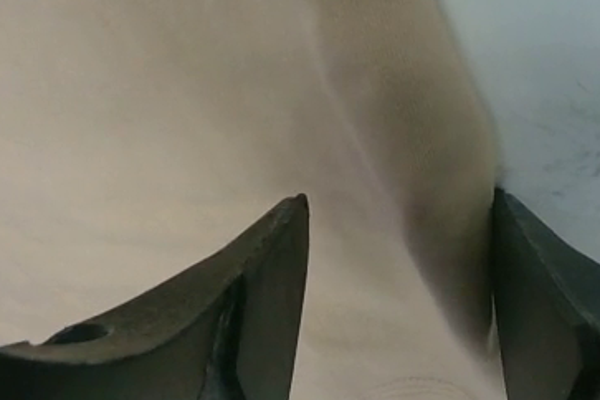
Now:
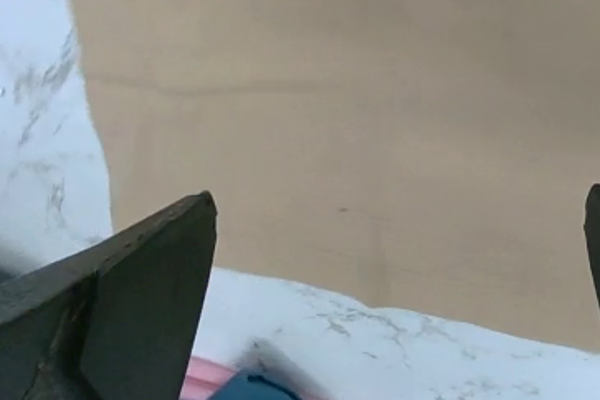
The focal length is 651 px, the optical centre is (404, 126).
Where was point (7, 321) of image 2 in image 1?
on the gripper
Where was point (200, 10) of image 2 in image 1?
out of view
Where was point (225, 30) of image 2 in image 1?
out of view
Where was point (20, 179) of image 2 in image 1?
out of view
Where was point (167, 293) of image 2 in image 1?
on the gripper
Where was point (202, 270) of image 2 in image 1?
on the gripper
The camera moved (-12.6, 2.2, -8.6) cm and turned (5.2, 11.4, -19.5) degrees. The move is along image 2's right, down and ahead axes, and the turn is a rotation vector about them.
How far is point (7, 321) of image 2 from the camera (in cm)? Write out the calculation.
Same point in image 1: it moves with the camera, so can't triangulate
Depth by eye ≈ 7.8 cm
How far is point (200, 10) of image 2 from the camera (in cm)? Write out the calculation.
Same point in image 1: out of view, so can't triangulate
Depth by eye ≈ 28.6 cm
